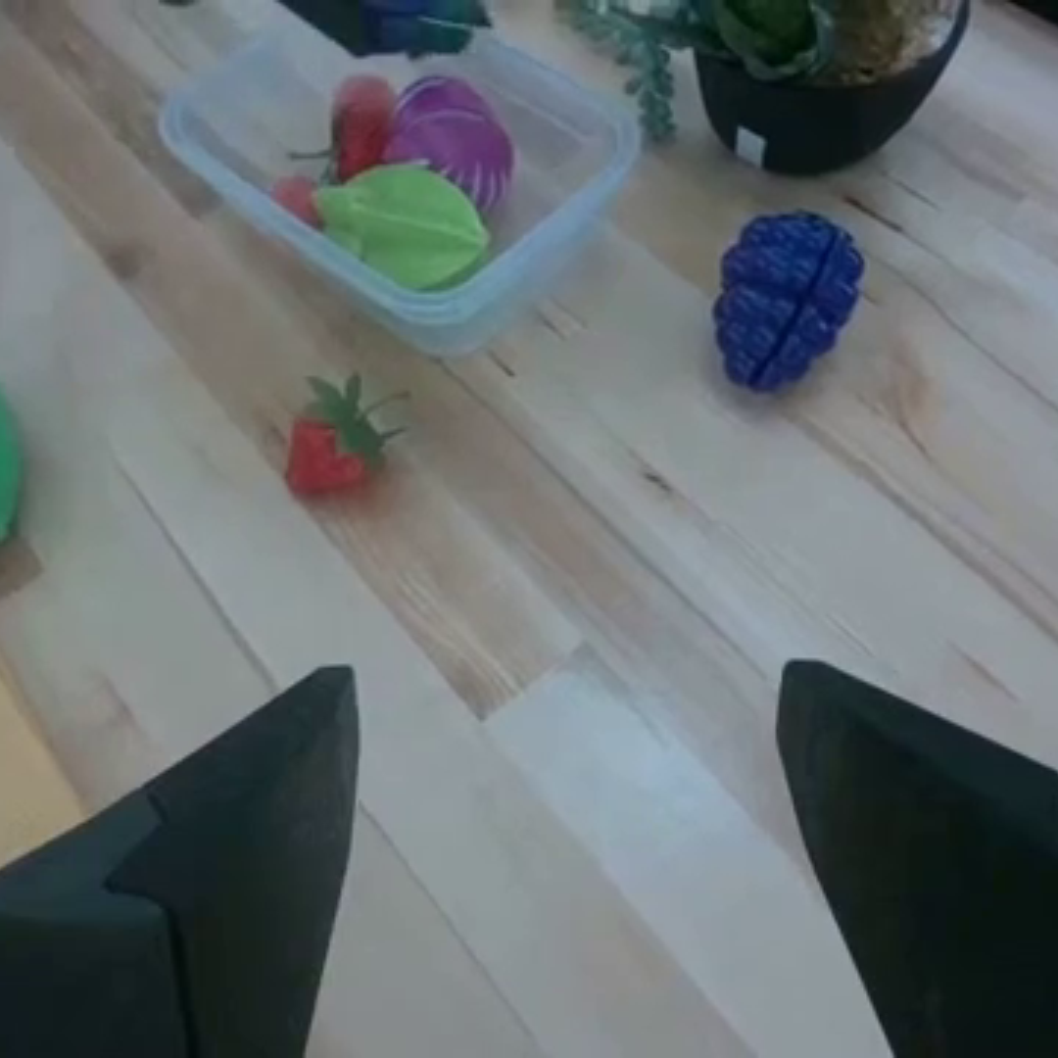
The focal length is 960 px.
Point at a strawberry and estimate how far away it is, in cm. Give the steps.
Pixel: (336, 445)
Edges: (292, 434), (395, 434)
Size in the image = 395 - 292 = 103 px
True size: about 3.6 cm
Depth = focal length * true size / size in the image = 960 * 3.6 / 103 = 33.6 cm
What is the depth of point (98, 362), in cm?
39.0
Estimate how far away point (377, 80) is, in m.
0.41
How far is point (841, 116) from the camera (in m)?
0.36
